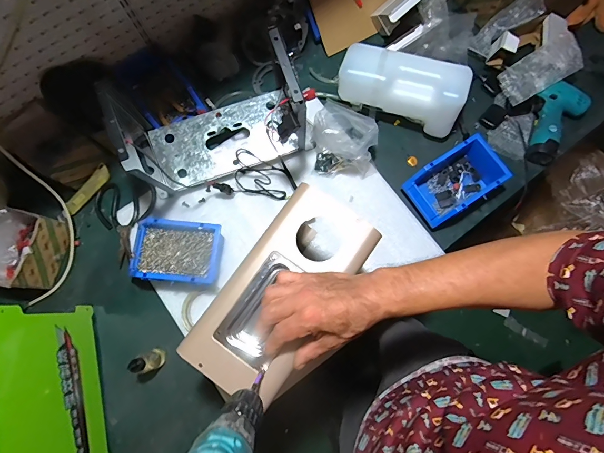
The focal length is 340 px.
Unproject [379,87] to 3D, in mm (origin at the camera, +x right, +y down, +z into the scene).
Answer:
(159, -283, 687)

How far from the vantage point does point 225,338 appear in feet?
1.427

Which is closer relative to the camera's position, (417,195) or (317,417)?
(417,195)

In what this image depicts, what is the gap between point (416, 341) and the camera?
731mm

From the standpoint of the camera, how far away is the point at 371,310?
38.4cm

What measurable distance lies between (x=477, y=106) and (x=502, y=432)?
2.500 ft

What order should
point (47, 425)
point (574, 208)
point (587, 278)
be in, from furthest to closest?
point (574, 208) → point (47, 425) → point (587, 278)

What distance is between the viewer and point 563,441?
202 millimetres

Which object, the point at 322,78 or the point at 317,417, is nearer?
the point at 322,78

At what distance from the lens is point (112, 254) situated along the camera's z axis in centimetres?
74.9

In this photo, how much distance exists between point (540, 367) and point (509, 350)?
112mm

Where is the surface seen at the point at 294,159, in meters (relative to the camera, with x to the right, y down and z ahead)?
(-0.017, -0.150, 0.765)

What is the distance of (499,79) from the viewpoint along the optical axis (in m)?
0.762

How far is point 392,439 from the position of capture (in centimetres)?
36.3

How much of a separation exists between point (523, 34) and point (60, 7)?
0.986 metres

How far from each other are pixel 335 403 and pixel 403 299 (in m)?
1.042

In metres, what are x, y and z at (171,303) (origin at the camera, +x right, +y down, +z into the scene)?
(-0.264, 0.156, 0.706)

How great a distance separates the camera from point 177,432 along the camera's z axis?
652mm

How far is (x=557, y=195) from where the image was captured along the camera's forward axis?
1.157 meters

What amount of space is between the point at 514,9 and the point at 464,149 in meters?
0.332

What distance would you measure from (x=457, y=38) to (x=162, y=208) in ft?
2.482

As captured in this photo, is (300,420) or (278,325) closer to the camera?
(278,325)

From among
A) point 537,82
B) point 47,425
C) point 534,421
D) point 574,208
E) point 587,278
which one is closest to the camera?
point 534,421
